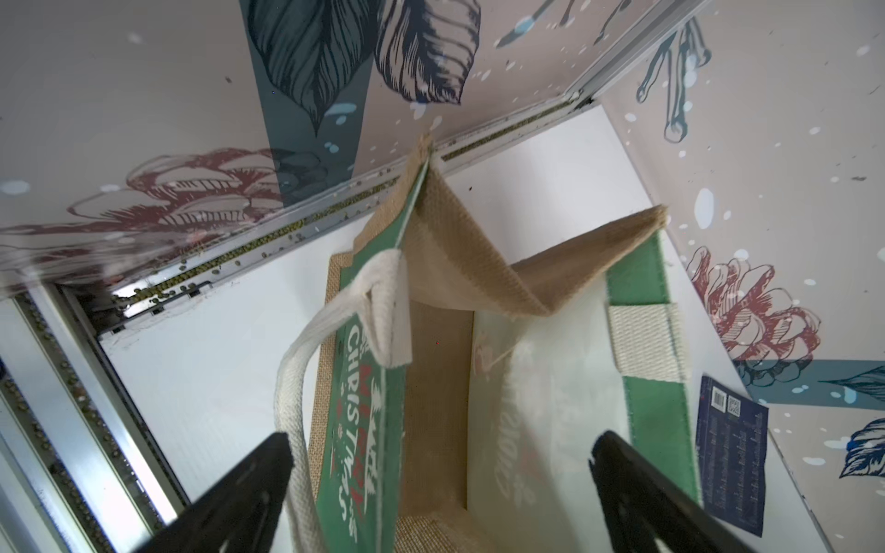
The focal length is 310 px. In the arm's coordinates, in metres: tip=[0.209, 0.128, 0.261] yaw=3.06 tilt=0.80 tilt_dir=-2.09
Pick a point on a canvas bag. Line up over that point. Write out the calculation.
Canvas bag: pixel (434, 526)
Going straight down, the gripper lands at: (343, 381)
Error right in the image: about 0.064 m
Error up in the image: about -0.095 m
Image right, in the arm's axes = (cos(yaw), sin(yaw)) = (cos(3.06), sin(3.06)) = (-0.997, 0.082)
Image up, in the arm's axes = (-sin(yaw), cos(yaw)) = (-0.082, -0.997)
Move = error right * image right + error up * image up = 0.064 * (-0.997, 0.082) + (-0.095) * (-0.082, -0.997) = (-0.056, 0.100) m
Target = tip + move = (0.209, 0.128) + (-0.056, 0.100) = (0.153, 0.228) m
Length of the move = sqrt((-0.056)^2 + 0.100^2) = 0.115 m
Already lined up (within 0.02 m)? 0.115 >= 0.02, so no
